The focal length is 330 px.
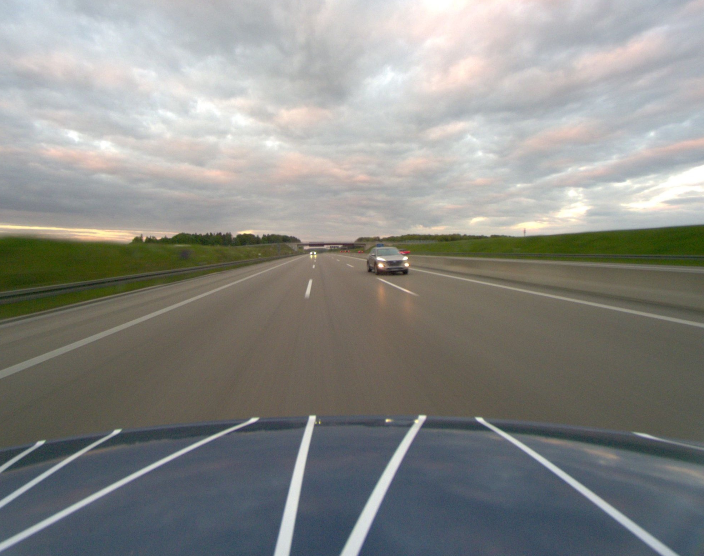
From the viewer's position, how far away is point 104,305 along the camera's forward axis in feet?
33.4

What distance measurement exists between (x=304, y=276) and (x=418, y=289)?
879cm

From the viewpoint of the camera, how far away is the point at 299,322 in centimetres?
747

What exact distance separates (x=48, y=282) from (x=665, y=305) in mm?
19206

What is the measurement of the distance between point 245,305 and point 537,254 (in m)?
40.2

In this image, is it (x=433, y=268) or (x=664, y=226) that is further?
(x=664, y=226)

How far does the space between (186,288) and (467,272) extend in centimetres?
1448

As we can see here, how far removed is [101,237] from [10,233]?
255 inches

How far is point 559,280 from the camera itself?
11.9 m

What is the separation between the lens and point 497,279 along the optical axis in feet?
50.3

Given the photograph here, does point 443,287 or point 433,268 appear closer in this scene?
point 443,287

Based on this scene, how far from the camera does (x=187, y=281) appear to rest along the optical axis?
17.7 meters

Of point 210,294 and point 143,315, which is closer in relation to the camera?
point 143,315

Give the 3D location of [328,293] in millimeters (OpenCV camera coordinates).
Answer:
(-979, 555, 12235)

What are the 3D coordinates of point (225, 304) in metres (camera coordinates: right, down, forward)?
(-4.18, 0.85, 10.22)

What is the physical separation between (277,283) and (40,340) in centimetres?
1055

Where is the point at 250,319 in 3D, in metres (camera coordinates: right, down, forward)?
(-2.54, 1.01, 7.80)

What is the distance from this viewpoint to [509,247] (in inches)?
2202

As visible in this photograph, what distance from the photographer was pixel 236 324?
7.42m

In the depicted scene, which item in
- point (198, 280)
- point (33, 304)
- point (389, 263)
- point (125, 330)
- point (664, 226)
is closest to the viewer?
point (125, 330)

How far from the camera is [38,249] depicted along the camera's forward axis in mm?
11894

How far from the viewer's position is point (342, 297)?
11.2 m

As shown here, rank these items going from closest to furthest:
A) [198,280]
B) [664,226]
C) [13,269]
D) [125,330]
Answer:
1. [125,330]
2. [13,269]
3. [198,280]
4. [664,226]
